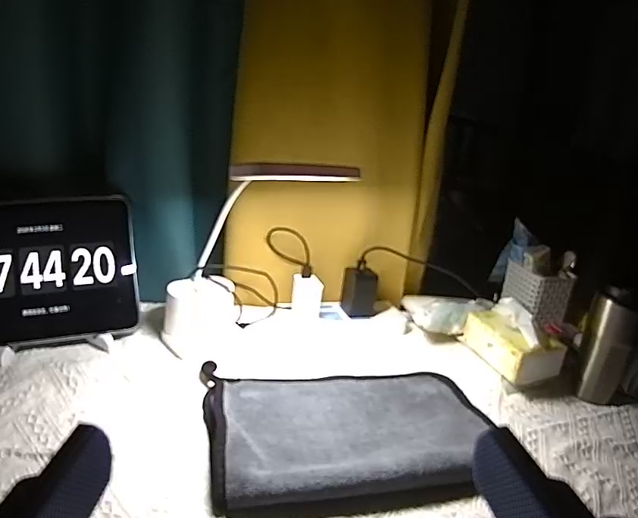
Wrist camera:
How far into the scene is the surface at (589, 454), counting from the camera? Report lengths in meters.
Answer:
The depth is 0.447 m.
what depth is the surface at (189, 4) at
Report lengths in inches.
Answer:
The camera is 20.5 in from the surface at (189, 4).
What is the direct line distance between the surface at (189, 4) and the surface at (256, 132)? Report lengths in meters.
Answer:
Around 0.198 m.
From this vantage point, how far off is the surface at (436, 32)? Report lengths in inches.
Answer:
That's 22.6 in.
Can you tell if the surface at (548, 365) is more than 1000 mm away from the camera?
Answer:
no
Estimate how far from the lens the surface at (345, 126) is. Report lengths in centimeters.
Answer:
The camera is 60.6 cm from the surface at (345, 126).
